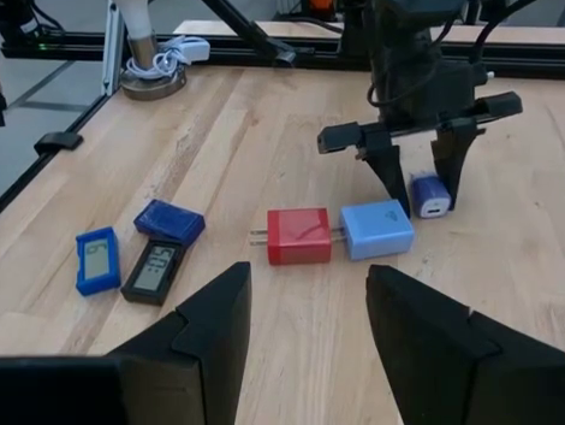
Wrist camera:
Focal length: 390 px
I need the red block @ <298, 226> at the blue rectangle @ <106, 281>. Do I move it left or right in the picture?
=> left
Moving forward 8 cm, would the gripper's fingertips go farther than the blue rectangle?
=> nope
